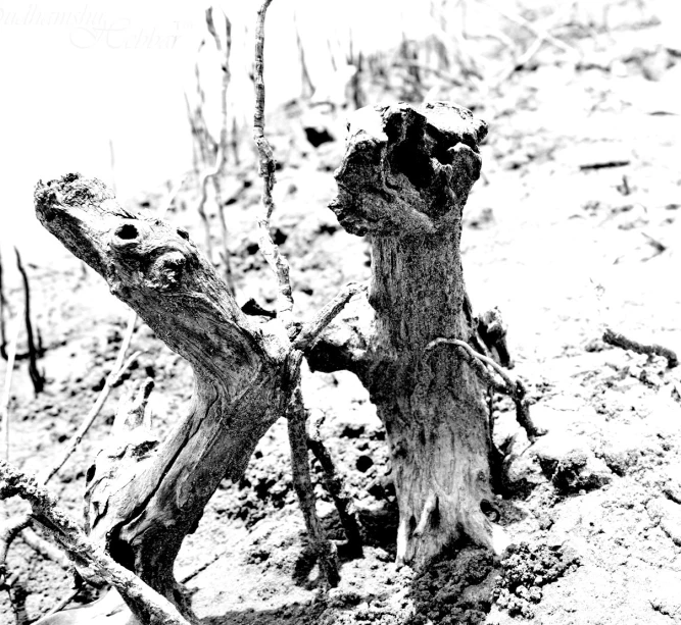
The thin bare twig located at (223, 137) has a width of 11 millimetres.
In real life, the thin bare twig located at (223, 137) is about 373 millimetres long.
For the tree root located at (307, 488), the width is 17 millimetres.
